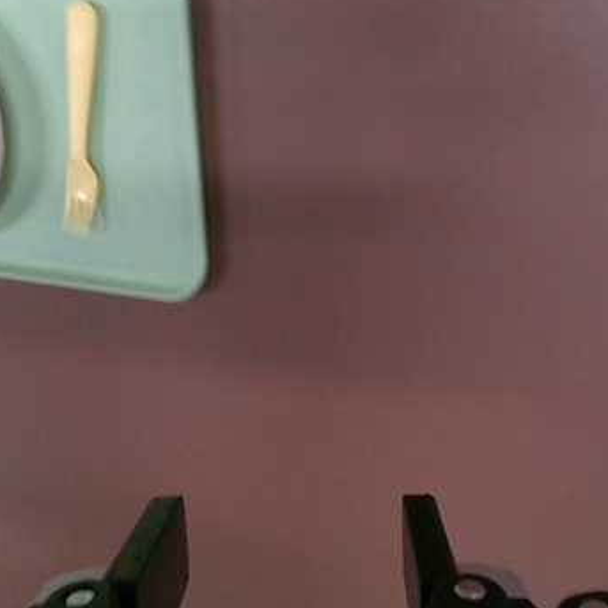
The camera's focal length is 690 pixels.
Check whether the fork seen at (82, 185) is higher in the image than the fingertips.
Yes.
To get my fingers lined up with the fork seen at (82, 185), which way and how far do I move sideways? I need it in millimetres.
Close to 167 mm left.
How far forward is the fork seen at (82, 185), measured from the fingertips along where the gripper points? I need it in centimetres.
The fork seen at (82, 185): 33.5 cm.
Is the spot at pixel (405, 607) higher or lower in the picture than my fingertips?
In the picture, the spot at pixel (405, 607) appears lower than the fingertips.
